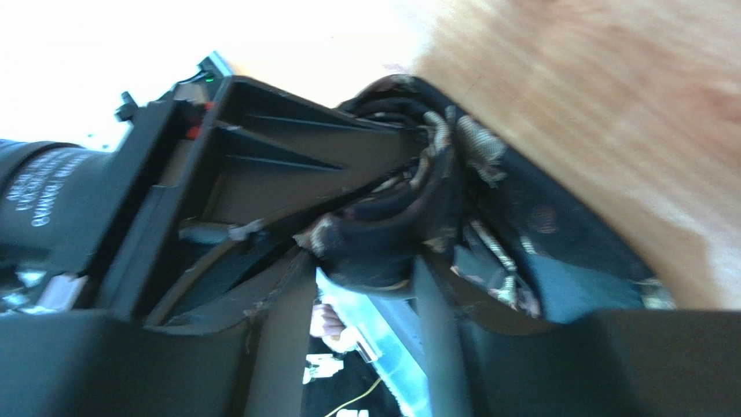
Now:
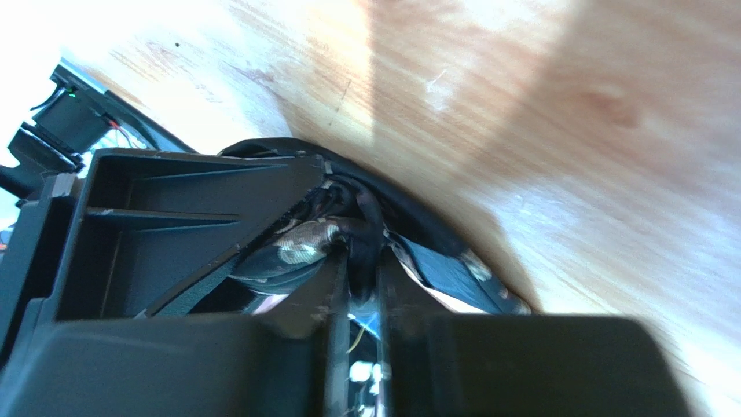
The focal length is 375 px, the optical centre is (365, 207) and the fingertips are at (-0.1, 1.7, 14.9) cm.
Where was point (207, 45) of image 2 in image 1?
[367, 42]
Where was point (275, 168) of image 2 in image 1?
[383, 133]
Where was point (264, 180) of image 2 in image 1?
[372, 140]
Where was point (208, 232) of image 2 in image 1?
[313, 173]
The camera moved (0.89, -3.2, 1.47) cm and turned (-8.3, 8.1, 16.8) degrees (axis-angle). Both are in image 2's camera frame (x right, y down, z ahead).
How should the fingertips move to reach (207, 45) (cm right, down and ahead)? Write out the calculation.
In image 1: (367, 42)
Lens distortion: small
Without the rotation = (367, 42) rotated by (8.3, -8.1, -16.8) degrees = (251, -16)
Shift in y = -16 - 45 = -61 px
Pixels from centre = -16 - 207 = -223 px
Depth = (focal length · move down - pixels from centre · move ahead) / shift = (375 · (-3.2) - (-223) · 1.47) / (-61) = (-1200 - (-327.81)) / (-61) = -872.19 / (-61) = 14.3 cm
Right of the camera = (x - centre x) · depth / focal length = (207 - 365) · 14.3 / 375 = -6.0 cm
Down from the camera = (y - centre y) · depth / focal length = (45 - 207) · 14.3 / 375 = -6.2 cm
From the fingertips = (right, down, depth) - fingertips = (-6.0, -6.2, 14.3) - (-0.1, 1.7, 14.9) = (-5.9, -7.9, -0.6) cm
Between the fingers? no
